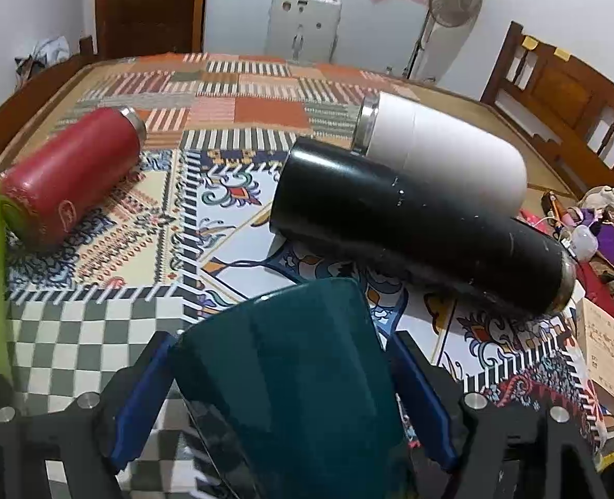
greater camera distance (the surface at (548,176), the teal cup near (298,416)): the surface at (548,176)
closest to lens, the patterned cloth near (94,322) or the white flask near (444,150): the patterned cloth
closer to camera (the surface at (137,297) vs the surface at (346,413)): the surface at (346,413)
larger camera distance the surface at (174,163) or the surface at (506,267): the surface at (174,163)
